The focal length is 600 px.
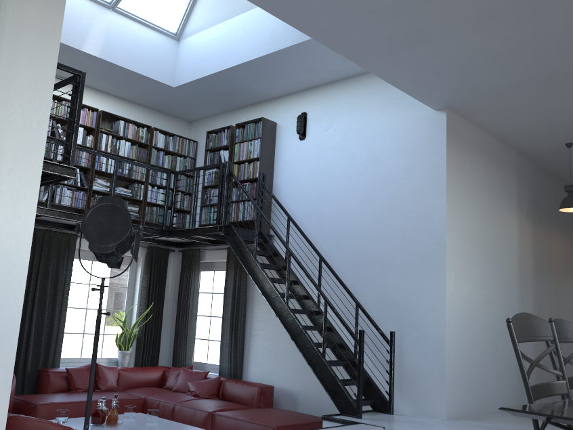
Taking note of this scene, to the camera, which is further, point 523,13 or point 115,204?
point 523,13

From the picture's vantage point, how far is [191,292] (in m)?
8.94

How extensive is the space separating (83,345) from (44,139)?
5859mm

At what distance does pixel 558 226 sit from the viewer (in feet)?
30.0

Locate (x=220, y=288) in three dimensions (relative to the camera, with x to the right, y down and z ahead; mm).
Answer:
(-983, 1086, 8936)

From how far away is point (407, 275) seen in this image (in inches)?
264

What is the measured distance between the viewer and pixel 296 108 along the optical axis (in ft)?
27.2

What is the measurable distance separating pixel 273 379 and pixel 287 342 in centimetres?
52

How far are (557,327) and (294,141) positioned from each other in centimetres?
587

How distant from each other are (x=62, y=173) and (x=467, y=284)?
4428 millimetres

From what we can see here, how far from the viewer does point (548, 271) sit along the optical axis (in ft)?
28.4

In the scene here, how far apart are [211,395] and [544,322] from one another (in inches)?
238

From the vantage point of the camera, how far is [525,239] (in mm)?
8117

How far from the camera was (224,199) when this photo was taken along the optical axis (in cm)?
757

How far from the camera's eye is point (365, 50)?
540 cm

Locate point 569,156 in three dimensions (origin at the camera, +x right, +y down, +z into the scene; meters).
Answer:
(3.62, -0.75, 7.73)

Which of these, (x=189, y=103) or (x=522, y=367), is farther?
(x=189, y=103)

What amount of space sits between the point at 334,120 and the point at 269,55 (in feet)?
4.06

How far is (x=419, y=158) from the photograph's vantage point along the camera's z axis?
6.84 m

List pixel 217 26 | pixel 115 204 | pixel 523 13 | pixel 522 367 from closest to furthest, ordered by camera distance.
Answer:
1. pixel 522 367
2. pixel 115 204
3. pixel 523 13
4. pixel 217 26

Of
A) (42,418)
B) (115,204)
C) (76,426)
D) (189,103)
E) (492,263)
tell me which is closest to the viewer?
(115,204)

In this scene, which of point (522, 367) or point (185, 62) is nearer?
point (522, 367)

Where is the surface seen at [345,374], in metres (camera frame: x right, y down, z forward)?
(0.68, 1.85, 7.04)
